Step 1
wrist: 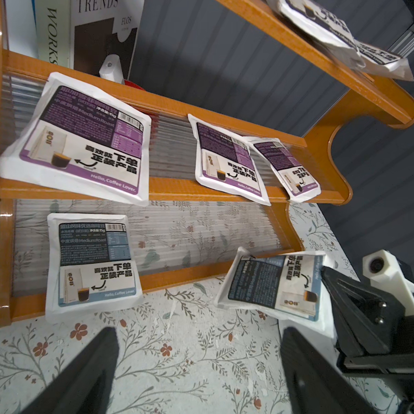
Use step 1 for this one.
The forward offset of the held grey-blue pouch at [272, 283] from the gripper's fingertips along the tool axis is 5 in.
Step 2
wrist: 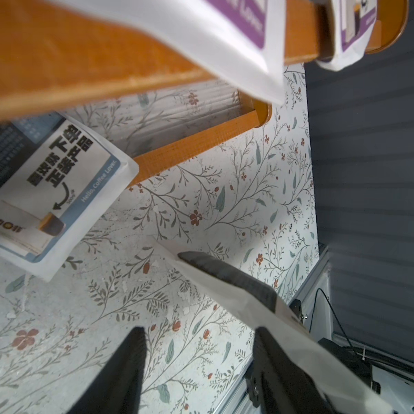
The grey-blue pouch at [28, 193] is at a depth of 5 in.
